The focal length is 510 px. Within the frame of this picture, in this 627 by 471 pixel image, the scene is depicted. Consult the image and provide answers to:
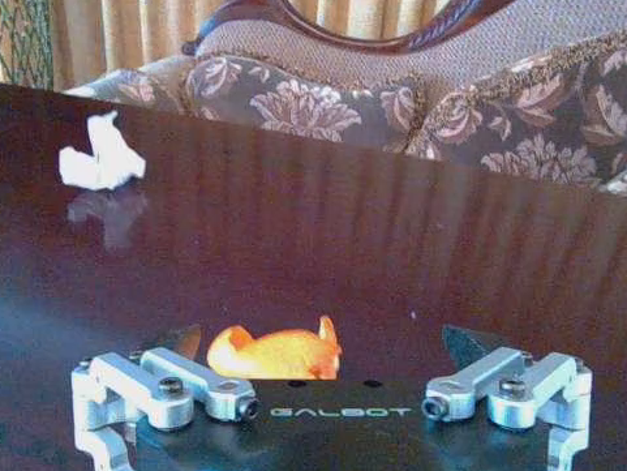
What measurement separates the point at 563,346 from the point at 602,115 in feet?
3.680

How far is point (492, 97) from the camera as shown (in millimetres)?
1272

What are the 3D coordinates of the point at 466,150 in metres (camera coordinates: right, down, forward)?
(0.384, -0.215, 1.291)

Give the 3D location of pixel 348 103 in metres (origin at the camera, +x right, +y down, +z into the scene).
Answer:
(0.098, -0.371, 1.426)

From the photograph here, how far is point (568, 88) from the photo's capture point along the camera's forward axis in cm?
120.4

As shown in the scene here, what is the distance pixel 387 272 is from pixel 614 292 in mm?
134

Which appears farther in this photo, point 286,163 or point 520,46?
point 520,46

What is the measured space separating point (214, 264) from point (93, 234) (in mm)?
88

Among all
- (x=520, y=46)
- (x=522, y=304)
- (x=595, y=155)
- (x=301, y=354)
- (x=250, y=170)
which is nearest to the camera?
(x=301, y=354)

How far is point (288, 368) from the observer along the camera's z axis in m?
0.214

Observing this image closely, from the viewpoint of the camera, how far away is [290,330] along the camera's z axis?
0.263 meters

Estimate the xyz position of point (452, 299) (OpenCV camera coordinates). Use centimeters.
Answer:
(7.9, 3.6, 29.2)

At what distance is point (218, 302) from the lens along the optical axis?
27.8 cm

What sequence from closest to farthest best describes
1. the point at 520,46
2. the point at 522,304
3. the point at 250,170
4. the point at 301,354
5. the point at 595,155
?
the point at 301,354 → the point at 522,304 → the point at 250,170 → the point at 595,155 → the point at 520,46

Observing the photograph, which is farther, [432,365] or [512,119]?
[512,119]

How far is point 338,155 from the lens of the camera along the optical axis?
0.458 meters

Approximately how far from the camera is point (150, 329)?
0.257 m

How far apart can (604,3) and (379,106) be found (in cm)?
61.5

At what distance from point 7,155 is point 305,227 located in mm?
269

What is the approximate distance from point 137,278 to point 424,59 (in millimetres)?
1402

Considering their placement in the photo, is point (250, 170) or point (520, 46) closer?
point (250, 170)

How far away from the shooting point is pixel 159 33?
231.8 centimetres

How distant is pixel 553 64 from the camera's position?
1217 mm
